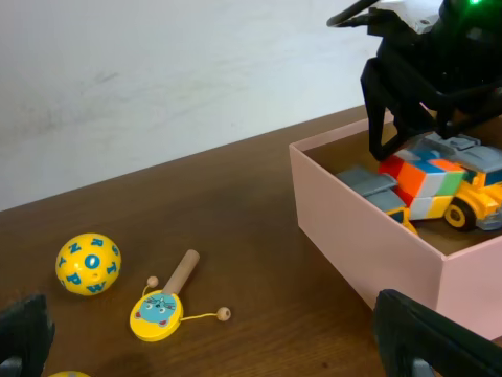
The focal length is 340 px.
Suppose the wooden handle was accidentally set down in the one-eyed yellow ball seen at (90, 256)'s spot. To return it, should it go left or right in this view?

right

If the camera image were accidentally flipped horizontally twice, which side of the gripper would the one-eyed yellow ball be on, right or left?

left

